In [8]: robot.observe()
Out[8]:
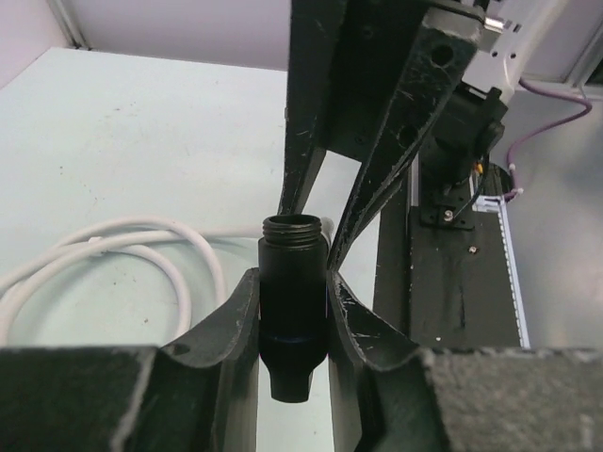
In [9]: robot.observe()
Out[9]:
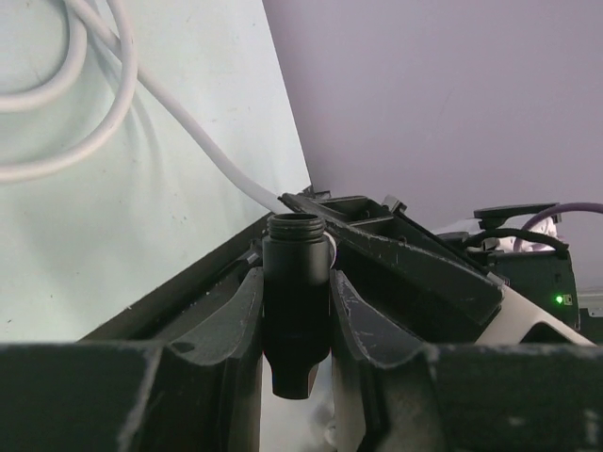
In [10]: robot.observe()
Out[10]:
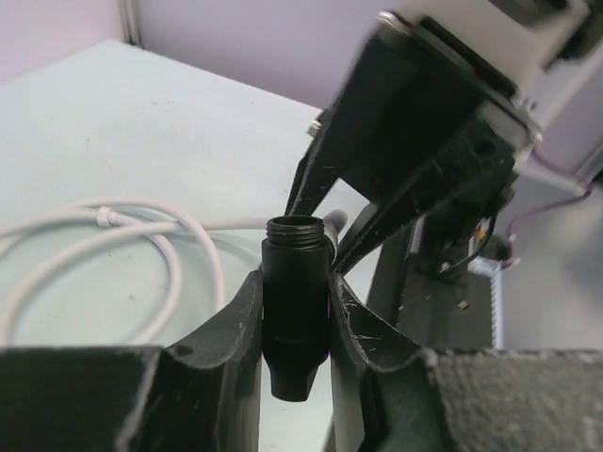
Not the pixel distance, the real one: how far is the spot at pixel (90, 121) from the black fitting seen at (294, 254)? Roughly 62.0 cm.
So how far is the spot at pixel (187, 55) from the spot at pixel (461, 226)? Roughly 73.2 cm.
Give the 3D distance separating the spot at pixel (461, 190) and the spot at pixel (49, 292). Roughly 42.3 cm.
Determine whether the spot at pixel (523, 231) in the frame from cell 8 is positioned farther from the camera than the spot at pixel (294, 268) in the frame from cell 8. Yep.
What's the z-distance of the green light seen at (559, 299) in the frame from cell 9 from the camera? Roughly 24.4 cm.
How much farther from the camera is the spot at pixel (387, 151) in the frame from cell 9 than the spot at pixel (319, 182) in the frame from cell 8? 24.8 cm.
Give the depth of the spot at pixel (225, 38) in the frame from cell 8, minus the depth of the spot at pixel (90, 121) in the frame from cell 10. 14.4 cm.
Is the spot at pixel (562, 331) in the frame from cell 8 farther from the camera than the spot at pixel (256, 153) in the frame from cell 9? Nope.
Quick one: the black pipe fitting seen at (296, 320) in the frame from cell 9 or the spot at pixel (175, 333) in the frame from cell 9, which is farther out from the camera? The spot at pixel (175, 333) in the frame from cell 9.
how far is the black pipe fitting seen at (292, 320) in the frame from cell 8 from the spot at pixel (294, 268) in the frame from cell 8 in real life Roughly 1.9 cm.
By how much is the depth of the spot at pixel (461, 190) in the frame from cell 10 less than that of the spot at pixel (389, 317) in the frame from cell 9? 4.8 cm.
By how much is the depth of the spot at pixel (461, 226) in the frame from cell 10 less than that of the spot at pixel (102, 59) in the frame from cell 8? 21.1 cm.
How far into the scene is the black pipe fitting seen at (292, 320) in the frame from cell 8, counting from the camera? Roughly 12.6 cm.
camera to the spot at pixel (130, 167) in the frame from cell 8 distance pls Roughly 55.2 cm.
